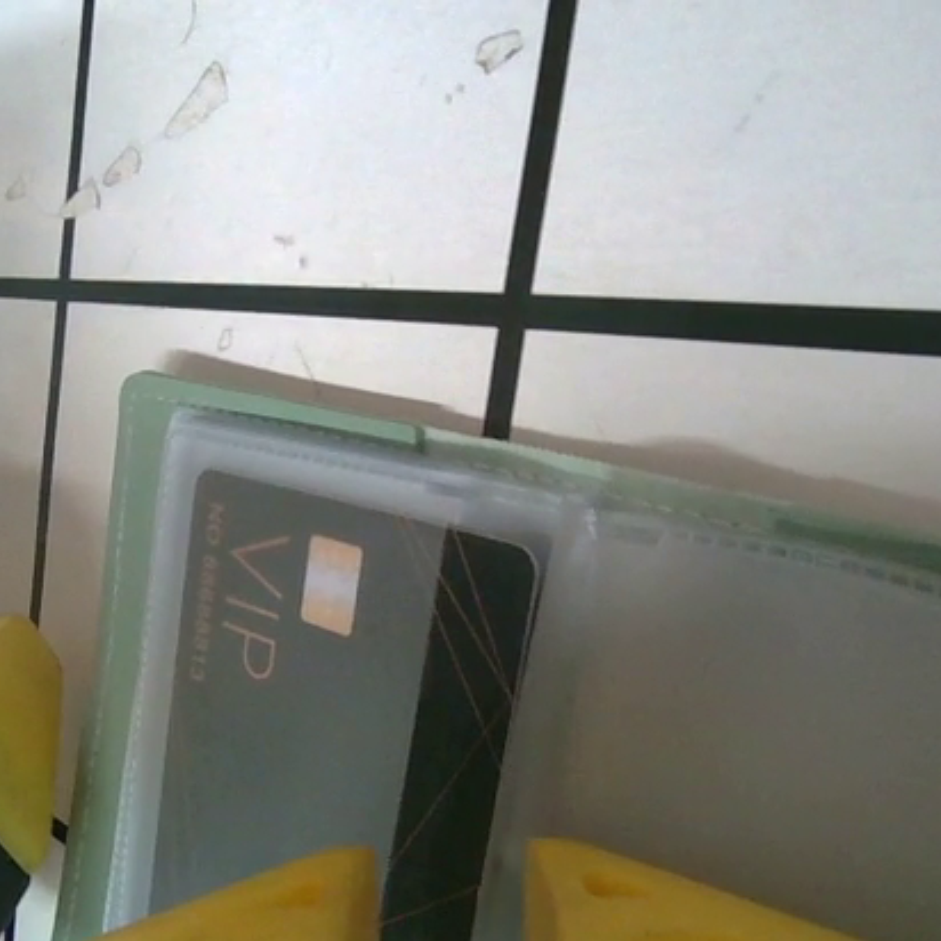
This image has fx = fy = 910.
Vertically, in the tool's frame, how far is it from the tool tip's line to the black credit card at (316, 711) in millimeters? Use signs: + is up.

2

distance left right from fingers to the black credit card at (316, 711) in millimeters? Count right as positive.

-17

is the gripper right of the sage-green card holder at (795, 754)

no

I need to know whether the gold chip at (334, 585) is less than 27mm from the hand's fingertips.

no

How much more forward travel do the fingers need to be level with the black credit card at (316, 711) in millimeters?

28

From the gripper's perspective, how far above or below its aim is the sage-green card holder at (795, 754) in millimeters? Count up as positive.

19

